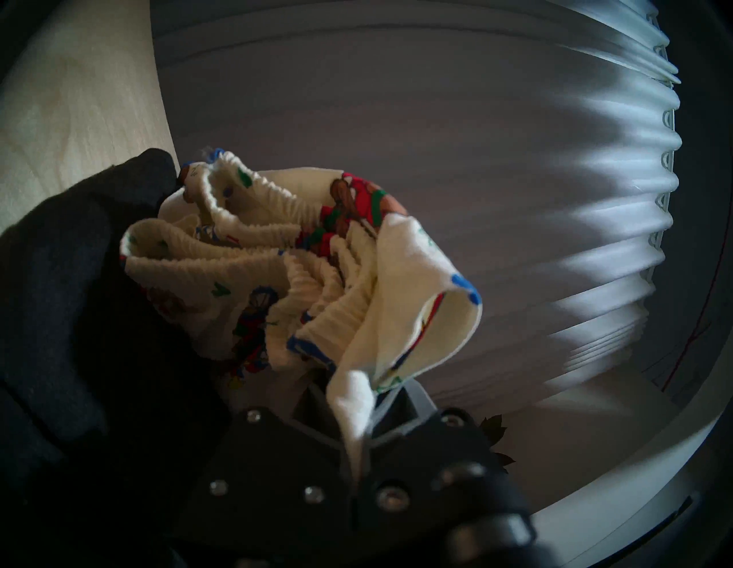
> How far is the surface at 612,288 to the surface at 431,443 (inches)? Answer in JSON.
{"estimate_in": 73.1}
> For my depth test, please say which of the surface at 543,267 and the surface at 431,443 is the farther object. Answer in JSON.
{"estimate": "surface at 543,267"}
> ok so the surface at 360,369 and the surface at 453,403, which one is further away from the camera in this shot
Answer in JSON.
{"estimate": "surface at 453,403"}
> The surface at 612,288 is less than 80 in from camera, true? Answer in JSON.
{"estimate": true}
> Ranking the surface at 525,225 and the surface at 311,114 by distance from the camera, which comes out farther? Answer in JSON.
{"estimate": "surface at 525,225"}
